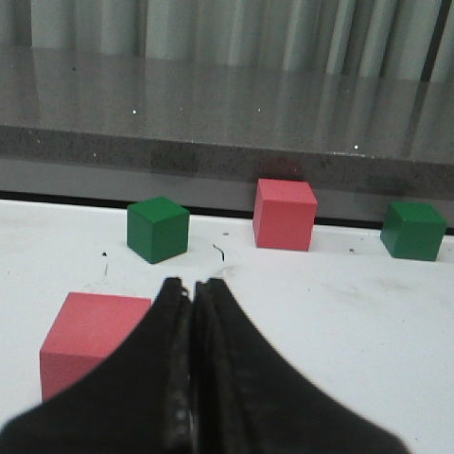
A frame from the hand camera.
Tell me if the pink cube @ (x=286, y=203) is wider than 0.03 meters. Yes.
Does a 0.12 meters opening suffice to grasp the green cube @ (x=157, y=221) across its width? Yes.
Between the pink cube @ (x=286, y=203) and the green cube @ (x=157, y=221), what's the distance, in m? 0.142
